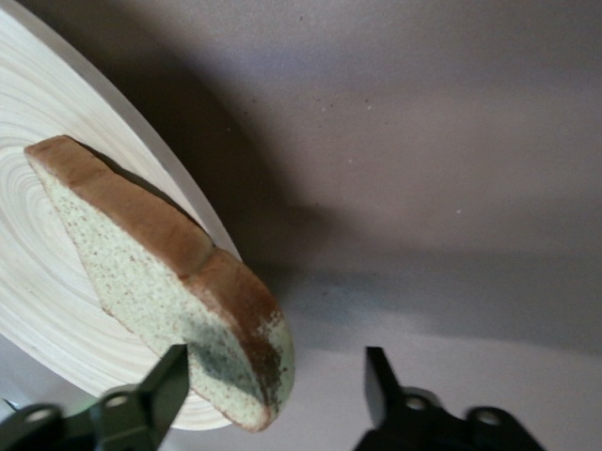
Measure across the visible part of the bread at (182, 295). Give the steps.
True span: about 14.6 cm
Endpoints: (27, 157), (290, 390)
Apparent span = sqrt((290 - 27)^2 + (390 - 157)^2) = 351 px
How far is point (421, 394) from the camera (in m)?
0.113
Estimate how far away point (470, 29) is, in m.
0.103
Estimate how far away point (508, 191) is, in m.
0.124
